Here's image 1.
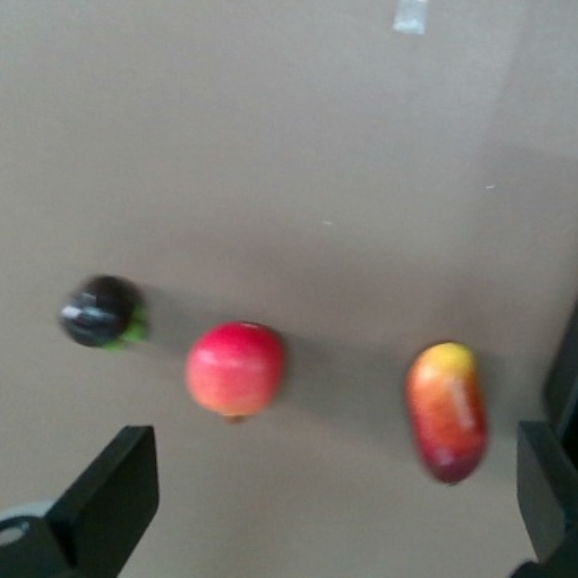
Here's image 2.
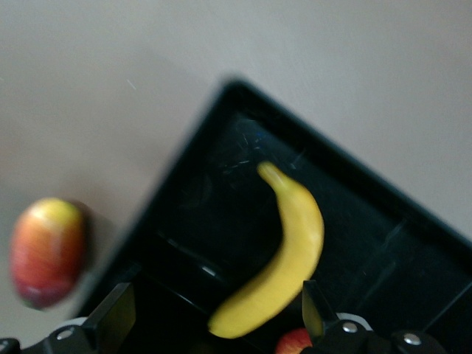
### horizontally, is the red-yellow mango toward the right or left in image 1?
right

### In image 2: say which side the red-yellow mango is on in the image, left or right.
left

